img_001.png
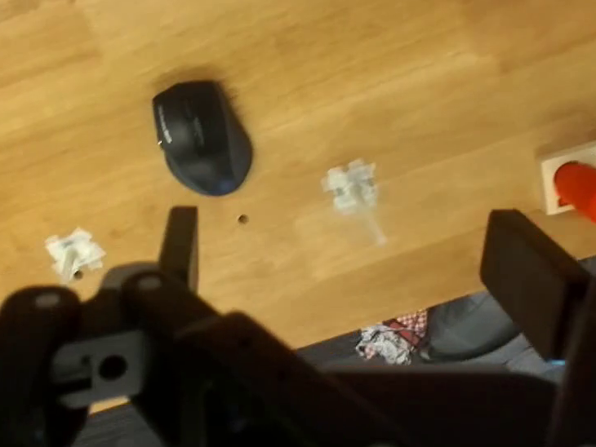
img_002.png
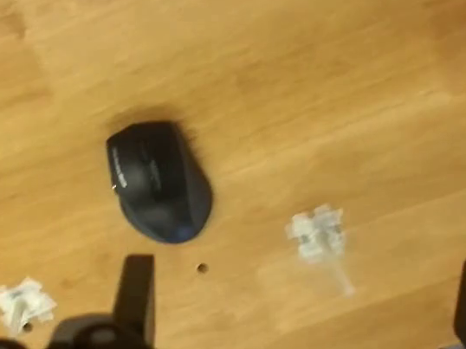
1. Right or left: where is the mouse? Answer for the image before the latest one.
left
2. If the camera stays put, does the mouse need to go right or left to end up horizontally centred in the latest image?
right
